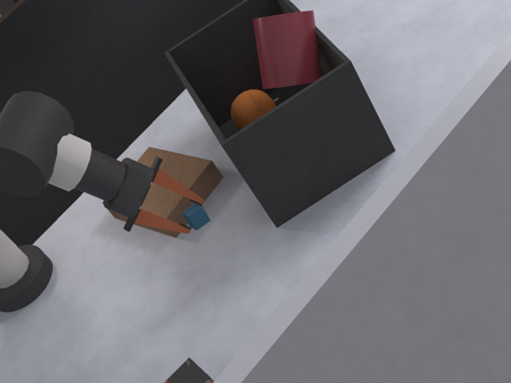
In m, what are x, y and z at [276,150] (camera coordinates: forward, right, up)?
(1.181, 0.028, 0.055)

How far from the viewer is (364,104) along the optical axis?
46.78 inches

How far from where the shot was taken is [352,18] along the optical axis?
1525mm

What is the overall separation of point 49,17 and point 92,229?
39.9 cm

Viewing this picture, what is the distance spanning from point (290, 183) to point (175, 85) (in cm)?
63.3

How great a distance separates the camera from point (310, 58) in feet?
4.013

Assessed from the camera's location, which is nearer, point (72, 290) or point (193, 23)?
point (72, 290)

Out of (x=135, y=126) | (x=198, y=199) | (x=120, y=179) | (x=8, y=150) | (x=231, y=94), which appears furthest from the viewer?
(x=135, y=126)

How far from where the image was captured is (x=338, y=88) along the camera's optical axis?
3.807 feet

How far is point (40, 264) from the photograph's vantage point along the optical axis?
1.394 metres

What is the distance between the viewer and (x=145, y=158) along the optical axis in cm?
144.8

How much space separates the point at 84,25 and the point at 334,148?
63.3cm

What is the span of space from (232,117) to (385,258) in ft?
2.417

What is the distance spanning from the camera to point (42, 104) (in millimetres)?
1056

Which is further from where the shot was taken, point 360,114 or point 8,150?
point 360,114

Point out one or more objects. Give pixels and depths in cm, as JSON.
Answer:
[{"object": "block", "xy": [196, 216], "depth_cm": 117.9}]

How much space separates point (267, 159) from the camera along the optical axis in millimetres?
1184

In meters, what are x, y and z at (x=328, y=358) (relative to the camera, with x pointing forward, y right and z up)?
(0.662, 0.055, -0.125)
